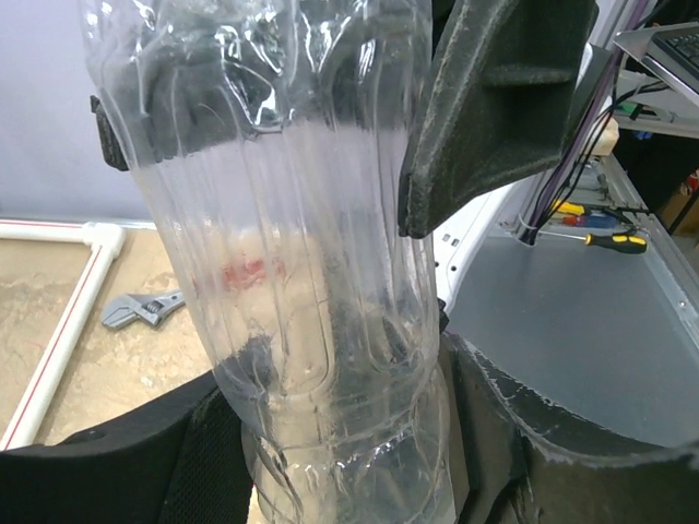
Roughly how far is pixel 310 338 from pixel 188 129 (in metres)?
0.04

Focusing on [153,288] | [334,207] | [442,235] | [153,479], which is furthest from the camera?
[153,288]

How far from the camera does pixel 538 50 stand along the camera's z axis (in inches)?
3.80

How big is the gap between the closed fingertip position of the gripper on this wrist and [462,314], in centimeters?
53.0

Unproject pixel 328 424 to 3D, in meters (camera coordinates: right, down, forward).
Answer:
(-0.005, 0.036, 0.105)

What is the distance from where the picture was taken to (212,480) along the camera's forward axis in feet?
0.29

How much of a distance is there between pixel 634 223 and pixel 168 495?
918 mm

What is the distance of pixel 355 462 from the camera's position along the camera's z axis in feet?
0.36

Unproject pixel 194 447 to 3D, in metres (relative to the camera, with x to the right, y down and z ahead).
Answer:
(-0.026, 0.031, 0.081)

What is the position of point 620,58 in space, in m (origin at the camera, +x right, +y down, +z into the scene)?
(0.321, -0.241, 0.530)

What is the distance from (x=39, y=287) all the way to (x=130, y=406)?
218mm

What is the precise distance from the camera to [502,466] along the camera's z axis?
0.08 m

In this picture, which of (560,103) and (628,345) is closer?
(560,103)

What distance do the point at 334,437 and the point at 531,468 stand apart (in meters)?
0.05

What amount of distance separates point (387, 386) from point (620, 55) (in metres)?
0.59

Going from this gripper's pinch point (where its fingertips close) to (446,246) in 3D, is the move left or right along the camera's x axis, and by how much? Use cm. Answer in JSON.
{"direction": "right", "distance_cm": 9.4}

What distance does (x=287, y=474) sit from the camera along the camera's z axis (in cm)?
10.9

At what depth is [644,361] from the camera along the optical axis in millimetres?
626

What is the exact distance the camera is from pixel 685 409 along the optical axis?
0.58 metres

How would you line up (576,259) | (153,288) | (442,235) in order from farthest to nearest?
(576,259) → (153,288) → (442,235)

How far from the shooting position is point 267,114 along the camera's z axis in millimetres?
79

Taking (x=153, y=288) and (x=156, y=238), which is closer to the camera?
(x=153, y=288)

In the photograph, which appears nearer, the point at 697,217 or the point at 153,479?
the point at 153,479

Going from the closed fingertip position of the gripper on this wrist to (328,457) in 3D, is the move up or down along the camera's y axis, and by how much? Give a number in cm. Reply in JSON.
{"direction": "down", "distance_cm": 2.0}

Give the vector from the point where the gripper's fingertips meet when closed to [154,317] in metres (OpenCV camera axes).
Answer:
(-0.240, 0.042, 0.442)

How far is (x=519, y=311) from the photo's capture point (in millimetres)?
666

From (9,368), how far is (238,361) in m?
0.57
